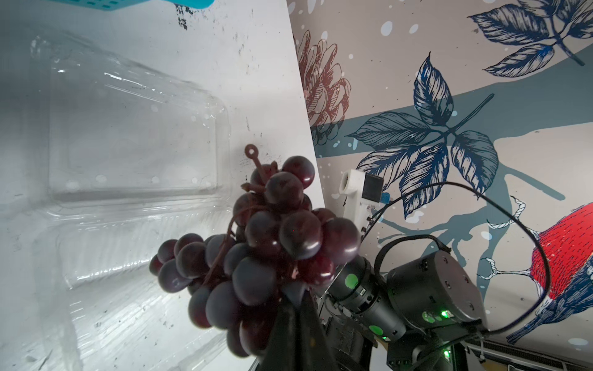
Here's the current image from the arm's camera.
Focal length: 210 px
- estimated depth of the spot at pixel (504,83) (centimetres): 35.6
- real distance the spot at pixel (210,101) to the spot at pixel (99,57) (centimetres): 11.6
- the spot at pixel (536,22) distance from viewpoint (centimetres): 31.9
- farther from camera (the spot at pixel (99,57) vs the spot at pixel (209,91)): spot at pixel (209,91)
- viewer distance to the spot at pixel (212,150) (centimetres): 28.8
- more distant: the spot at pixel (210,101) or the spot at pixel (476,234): spot at pixel (476,234)
